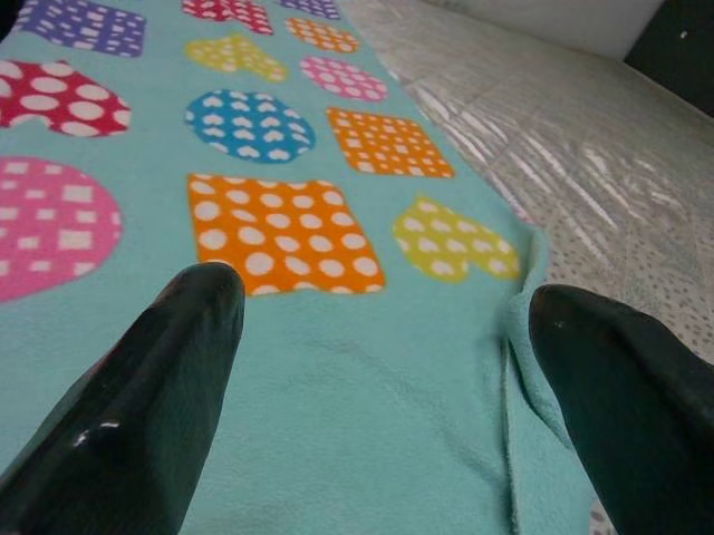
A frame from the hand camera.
Q1. What depth would a depth sensor at the camera report for pixel column 222, row 473? Answer in meters. No need to be exact. Just the number.
A1. 0.21

Q2. Estimate the distance that separates pixel column 230, row 307 and pixel column 601, row 336. Answer in meters. No need to be exact. Just the number.
A2. 0.07

Q3. In terms of distance to the camera, which is greater: pixel column 591, row 193 or pixel column 230, row 307?
A3. pixel column 591, row 193

Q4. Along the camera's depth axis, how much farther is pixel column 484, row 119 than pixel column 8, row 336? Answer in meters. No need to be exact. Just the number.
A4. 0.49

Q5. What distance separates pixel column 591, row 193 from pixel column 80, row 26? Answer in meters. No need to be exact. Just the number.
A5. 0.67

Q6. Estimate depth: pixel column 80, row 26. Answer in meters. No need to be exact. Just the number.
A6. 0.51

Q7. Estimate the distance from the camera to pixel column 601, row 336. Answer in meters. No need to be exact. Just the number.
A7. 0.08

Q8. how far is it pixel column 8, row 336 to pixel column 484, row 119
Answer in meters. No need to be exact. Just the number.
A8. 0.67

